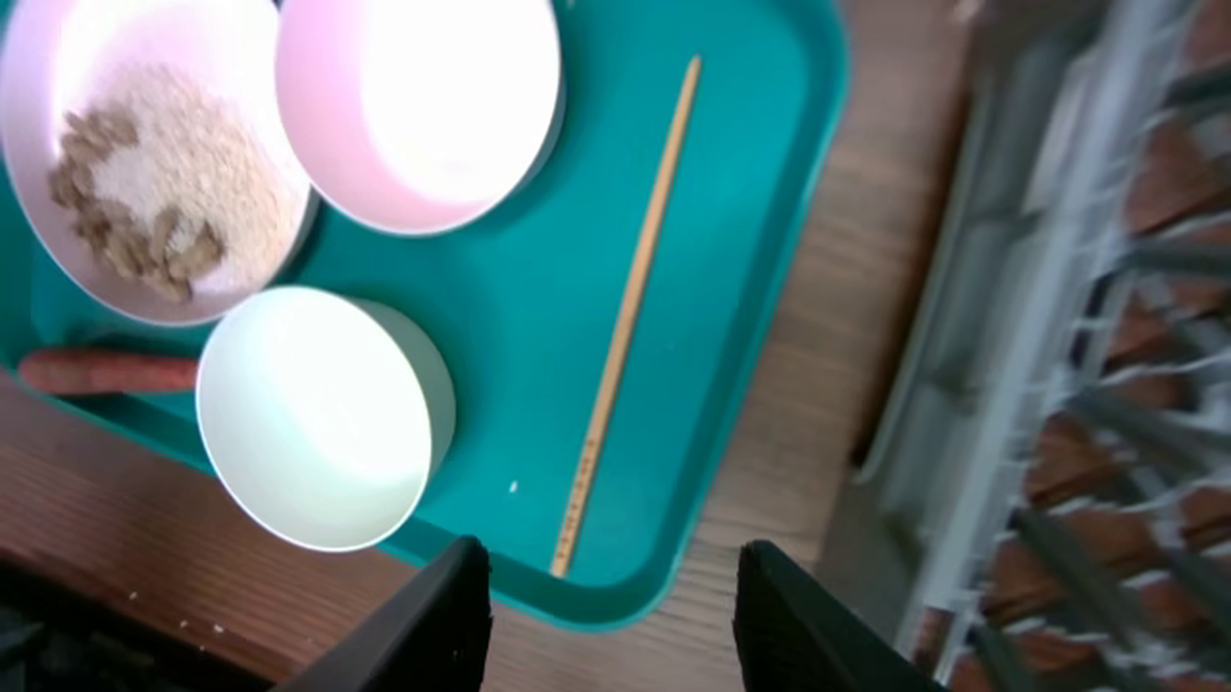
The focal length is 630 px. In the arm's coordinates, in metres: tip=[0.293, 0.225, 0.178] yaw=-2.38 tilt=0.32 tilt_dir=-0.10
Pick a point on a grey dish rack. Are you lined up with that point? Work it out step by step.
Grey dish rack: pixel (1041, 266)
Going straight down, the gripper lands at: (703, 349)
Gap right in the image ≈ 0.085 m
Gap up in the image ≈ 0.043 m
Image right, in the arm's axes = (cos(yaw), sin(yaw)) = (cos(-2.38), sin(-2.38)) = (-0.724, -0.690)
Image up, in the arm's axes = (-sin(yaw), cos(yaw)) = (0.690, -0.724)
Move = gap right × image right + gap up × image up = 0.085 × (-0.724, -0.690) + 0.043 × (0.690, -0.724) = (-0.032, -0.090) m
Goal = tip + move = (0.293, 0.225) + (-0.032, -0.090) = (0.261, 0.135) m
Distance to move = √((-0.032)² + (-0.090)²) = 0.096 m
Lined up (within 0.02 m)? 0.096 ≥ 0.02, so no
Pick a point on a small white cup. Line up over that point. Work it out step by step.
Small white cup: pixel (327, 404)
Going straight down, the gripper lands at: (703, 349)
Gap right in the image ≈ -0.187 m
Gap up in the image ≈ -0.036 m
Image right, in the arm's axes = (cos(yaw), sin(yaw)) = (cos(-2.38), sin(-2.38)) = (-0.724, -0.690)
Image up, in the arm's axes = (-sin(yaw), cos(yaw)) = (0.690, -0.724)
Move = gap right × image right + gap up × image up = -0.187 × (-0.724, -0.690) + (-0.036) × (0.690, -0.724) = (0.111, 0.155) m
Goal = tip + move = (0.293, 0.225) + (0.111, 0.155) = (0.404, 0.380) m
Distance to move = √(0.111² + 0.155²) = 0.191 m
Lined up before the move (within 0.02 m)? 0.191 ≥ 0.02, so no
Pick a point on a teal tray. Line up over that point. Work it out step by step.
Teal tray: pixel (510, 285)
Going straight down, the gripper lands at: (703, 349)
Gap right in the image ≈ -0.088 m
Gap up in the image ≈ 0.025 m
Image right, in the arm's axes = (cos(yaw), sin(yaw)) = (cos(-2.38), sin(-2.38)) = (-0.724, -0.690)
Image up, in the arm's axes = (-sin(yaw), cos(yaw)) = (0.690, -0.724)
Move = gap right × image right + gap up × image up = -0.088 × (-0.724, -0.690) + 0.025 × (0.690, -0.724) = (0.081, 0.043) m
Goal = tip + move = (0.293, 0.225) + (0.081, 0.043) = (0.374, 0.268) m
Distance to move = √(0.081² + 0.043²) = 0.092 m
Lined up before the move (within 0.02 m)? 0.092 ≥ 0.02, so no
